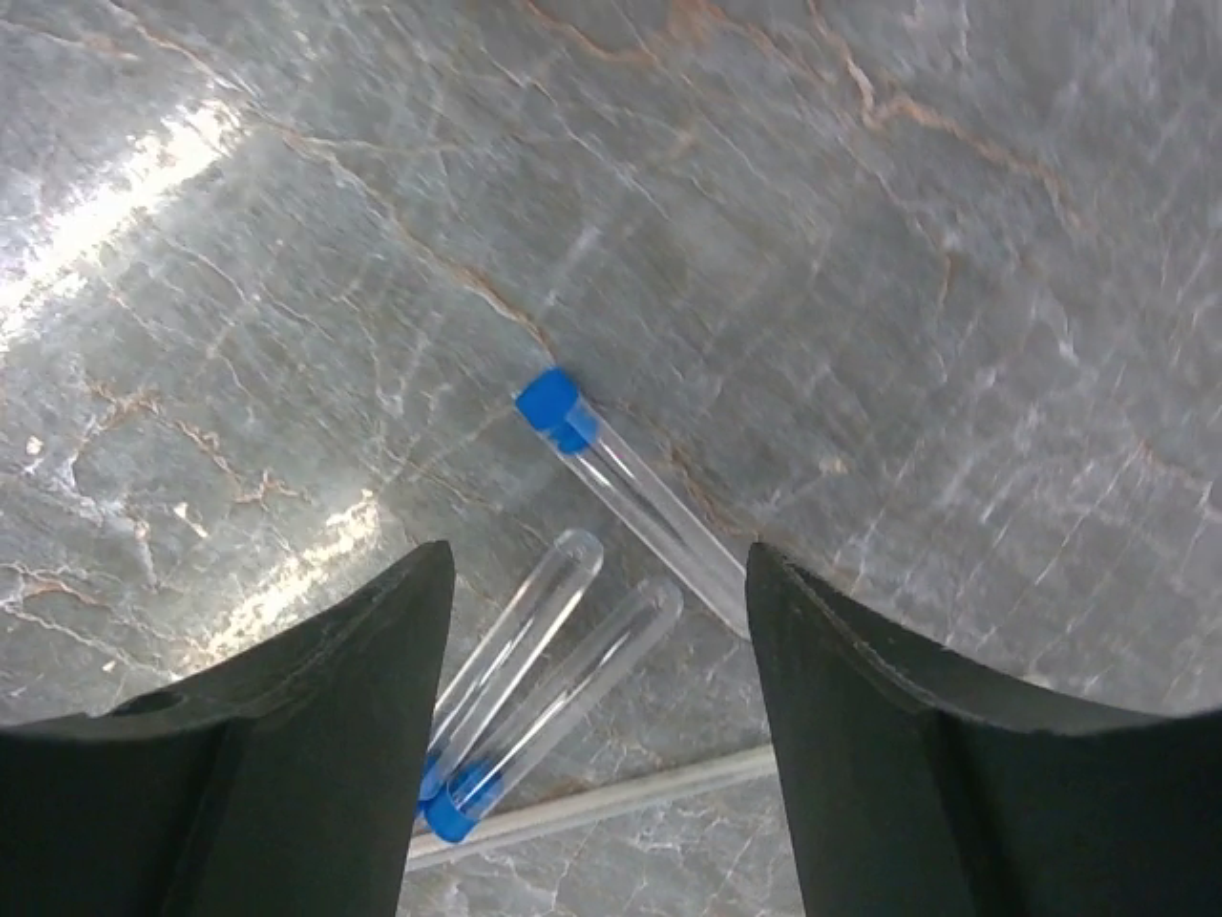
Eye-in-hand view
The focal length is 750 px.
How much is the width of the blue cap at <548, 402>?
Answer: About 11 mm across.
What's the biggest dimension of the blue cap at <548, 402>?
Answer: Probably 18 mm.
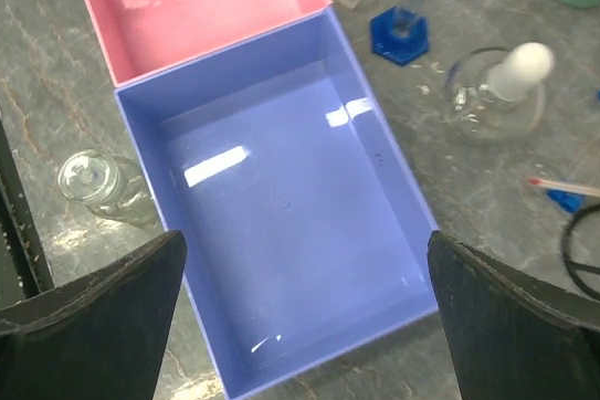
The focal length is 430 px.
How much is the width of the white stopper at <527, 65>?
Answer: About 27 mm across.
What's the biggest dimension of the white stopper at <527, 65>?
Answer: Probably 45 mm.
